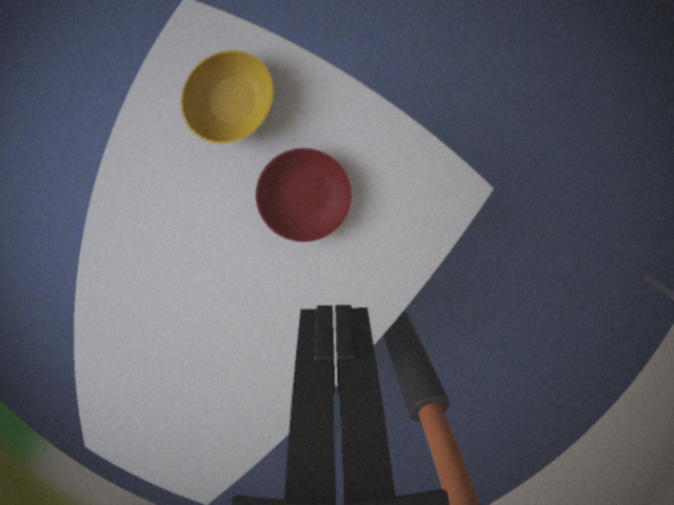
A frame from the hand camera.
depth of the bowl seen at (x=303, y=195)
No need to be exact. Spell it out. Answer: thirty-six centimetres
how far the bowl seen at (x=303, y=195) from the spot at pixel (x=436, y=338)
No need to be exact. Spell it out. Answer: one hundred twenty-one centimetres
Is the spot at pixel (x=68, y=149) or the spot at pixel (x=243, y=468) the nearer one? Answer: the spot at pixel (x=243, y=468)
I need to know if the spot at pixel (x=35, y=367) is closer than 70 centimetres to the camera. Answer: no
